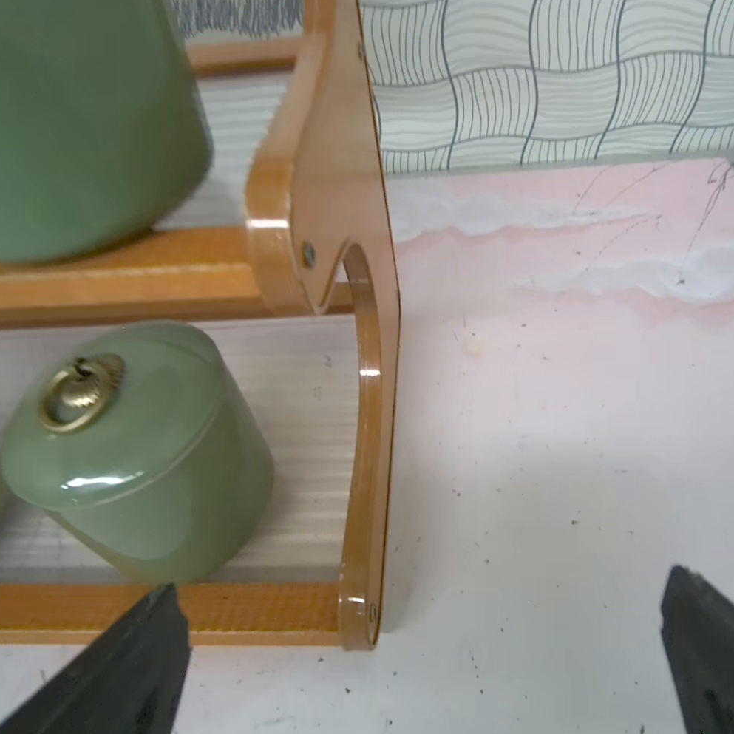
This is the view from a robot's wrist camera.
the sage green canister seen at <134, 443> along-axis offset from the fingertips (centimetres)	6.2
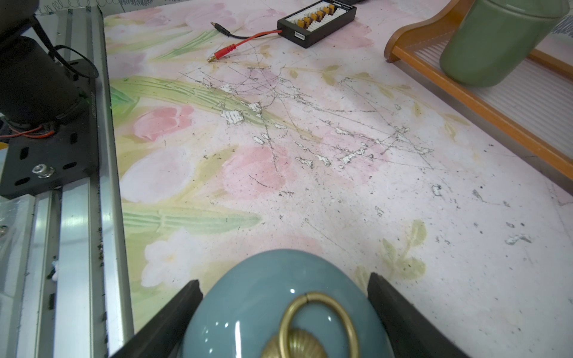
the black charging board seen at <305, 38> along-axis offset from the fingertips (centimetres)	30.6
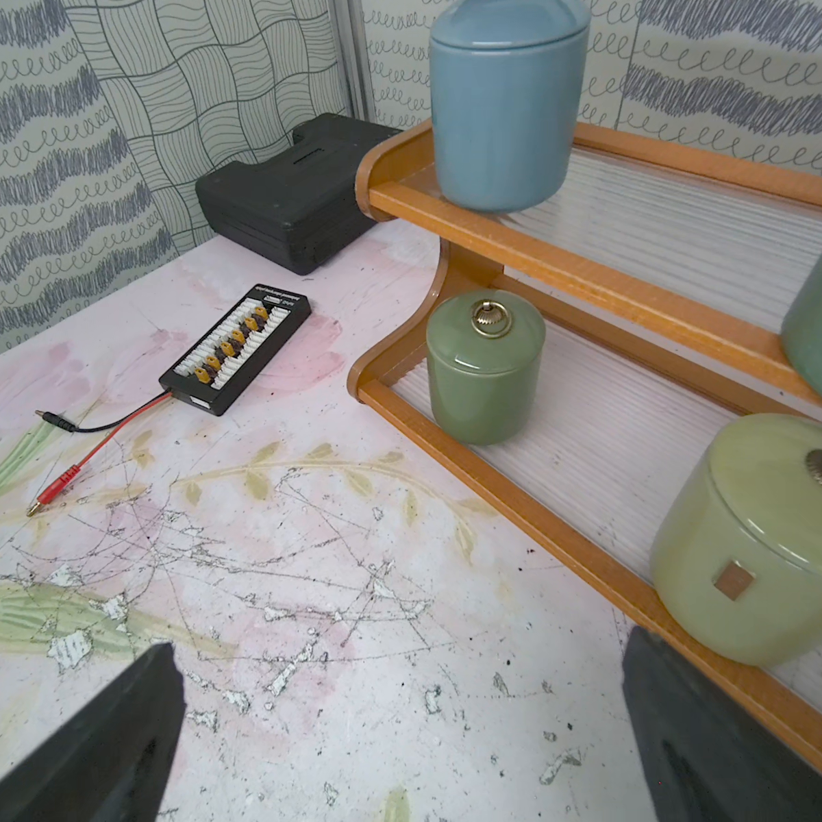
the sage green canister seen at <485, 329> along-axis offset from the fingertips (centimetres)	20.2
